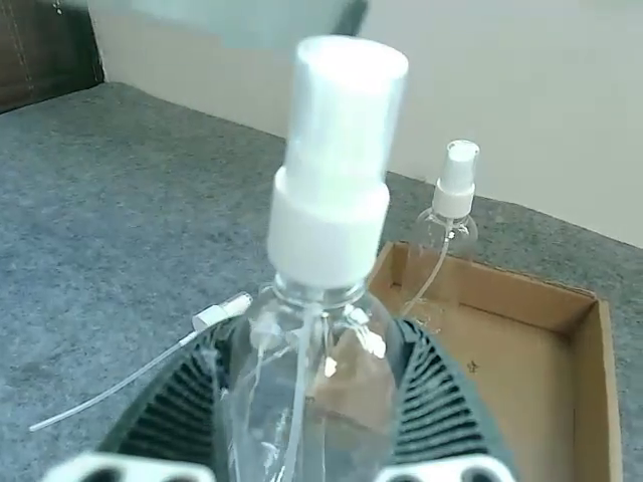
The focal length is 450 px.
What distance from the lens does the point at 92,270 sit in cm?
36.5

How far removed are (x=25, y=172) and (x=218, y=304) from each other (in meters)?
0.30

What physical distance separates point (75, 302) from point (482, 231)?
35.0 cm

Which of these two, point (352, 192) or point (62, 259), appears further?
point (62, 259)

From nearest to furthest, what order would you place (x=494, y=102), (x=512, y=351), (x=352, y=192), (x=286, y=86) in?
(x=352, y=192)
(x=512, y=351)
(x=494, y=102)
(x=286, y=86)

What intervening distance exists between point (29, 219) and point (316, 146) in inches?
17.10

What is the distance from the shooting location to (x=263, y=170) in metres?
0.51

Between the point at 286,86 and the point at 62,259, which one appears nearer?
the point at 62,259

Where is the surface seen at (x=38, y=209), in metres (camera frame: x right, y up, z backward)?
(-0.279, 0.030, -0.430)

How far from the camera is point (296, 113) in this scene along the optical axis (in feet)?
0.27

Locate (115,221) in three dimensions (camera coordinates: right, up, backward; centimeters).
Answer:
(-20.1, 1.9, -41.9)

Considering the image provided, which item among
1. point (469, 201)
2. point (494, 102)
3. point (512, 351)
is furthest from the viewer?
point (494, 102)

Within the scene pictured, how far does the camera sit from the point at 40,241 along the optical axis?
392 millimetres

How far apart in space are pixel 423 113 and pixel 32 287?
384 millimetres

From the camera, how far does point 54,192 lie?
0.45 m

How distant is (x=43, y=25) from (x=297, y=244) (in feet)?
2.44

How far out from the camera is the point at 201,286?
13.99 inches

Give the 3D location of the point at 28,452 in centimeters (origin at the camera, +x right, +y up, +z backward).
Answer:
(-16.7, -11.6, -24.7)

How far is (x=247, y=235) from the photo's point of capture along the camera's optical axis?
1.350ft

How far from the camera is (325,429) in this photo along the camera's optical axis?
0.09m

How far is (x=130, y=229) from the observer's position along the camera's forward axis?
411 millimetres

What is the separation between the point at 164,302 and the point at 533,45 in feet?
1.21

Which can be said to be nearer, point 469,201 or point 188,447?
point 188,447
